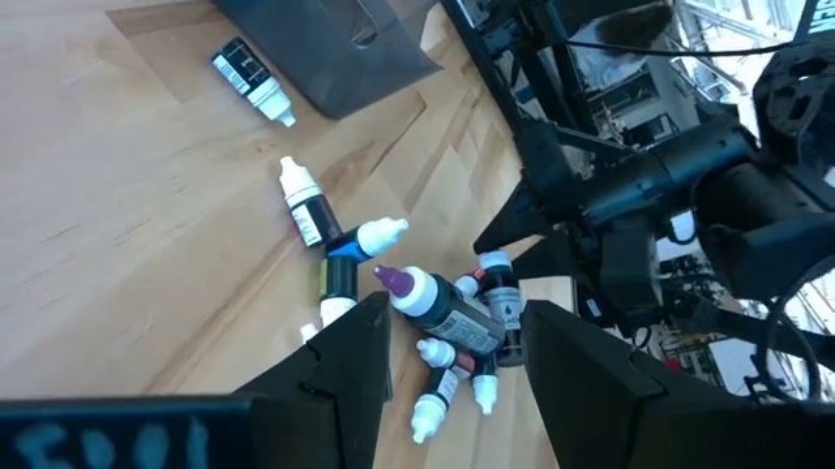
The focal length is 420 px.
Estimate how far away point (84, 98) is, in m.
0.128
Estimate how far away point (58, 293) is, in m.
0.107
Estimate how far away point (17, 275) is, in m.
0.102
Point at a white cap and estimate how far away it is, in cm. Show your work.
Pixel: (431, 408)
Edge pixels: (423, 440), (433, 396)
Size in the image = √((433 - 423)² + (440 - 396)²) = 45 px
Physical size ≈ 1.9 cm
Depth = focal length · physical size / size in the image = 420 · 1.9 / 45 = 17.7 cm
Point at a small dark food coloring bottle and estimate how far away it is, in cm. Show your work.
Pixel: (502, 300)
Edge pixels: (490, 253), (519, 364)
Size in the image = √((519 - 490)² + (364 - 253)²) = 115 px
Physical size ≈ 7.4 cm
Depth = focal length · physical size / size in the image = 420 · 7.4 / 115 = 27.0 cm
